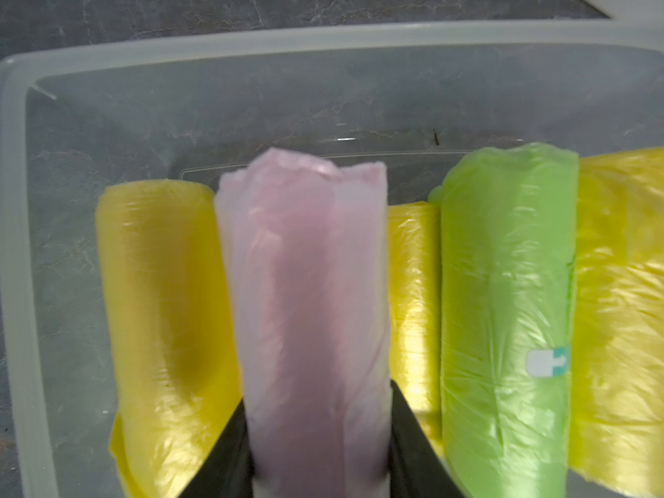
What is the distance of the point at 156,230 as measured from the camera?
0.323 feet

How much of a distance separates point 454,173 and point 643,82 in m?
0.205

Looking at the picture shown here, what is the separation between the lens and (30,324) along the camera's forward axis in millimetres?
187

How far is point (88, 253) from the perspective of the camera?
186 millimetres

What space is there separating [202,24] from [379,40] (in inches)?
4.77

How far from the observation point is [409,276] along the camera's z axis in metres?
0.147

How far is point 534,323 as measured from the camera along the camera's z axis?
108 mm

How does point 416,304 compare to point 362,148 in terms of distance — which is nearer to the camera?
point 416,304

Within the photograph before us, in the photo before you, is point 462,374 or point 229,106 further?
point 229,106

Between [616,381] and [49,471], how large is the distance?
0.341 m

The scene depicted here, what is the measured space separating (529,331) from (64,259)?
27.2cm

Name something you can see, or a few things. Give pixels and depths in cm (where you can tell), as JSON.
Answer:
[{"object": "storage box", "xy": [10, 258]}, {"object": "packed rolls", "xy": [504, 301], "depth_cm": 11.1}]

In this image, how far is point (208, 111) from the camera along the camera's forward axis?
18.6 centimetres

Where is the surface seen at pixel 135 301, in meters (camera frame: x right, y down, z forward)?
(-0.072, 0.018, 0.099)

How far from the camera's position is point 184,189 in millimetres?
105

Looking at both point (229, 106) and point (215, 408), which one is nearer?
point (215, 408)

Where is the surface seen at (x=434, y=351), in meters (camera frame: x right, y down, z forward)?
(0.054, 0.050, 0.151)

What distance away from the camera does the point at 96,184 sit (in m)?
0.183
